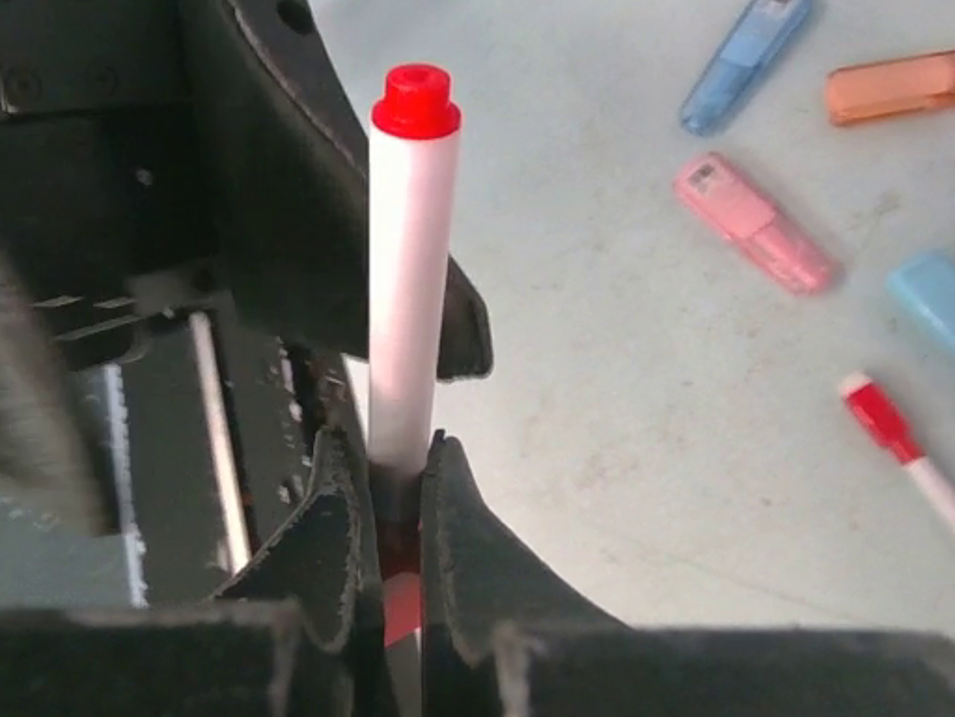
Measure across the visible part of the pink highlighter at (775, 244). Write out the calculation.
True span ≈ 8.5 cm
Opposite edges: (686, 164), (825, 289)
Span in the image = √((825 − 686)² + (289 − 164)²) = 187 px
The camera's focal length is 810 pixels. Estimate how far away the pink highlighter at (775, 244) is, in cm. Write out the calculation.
Distance from the camera = focal length × true span ÷ span in the image = 810 × 8.5 ÷ 187 = 36.8 cm
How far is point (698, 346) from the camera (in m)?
0.363
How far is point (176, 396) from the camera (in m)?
0.485
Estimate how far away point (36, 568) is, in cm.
49.1
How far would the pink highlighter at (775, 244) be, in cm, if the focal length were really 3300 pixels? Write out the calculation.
Distance from the camera = focal length × true span ÷ span in the image = 3300 × 8.5 ÷ 187 = 150.0 cm
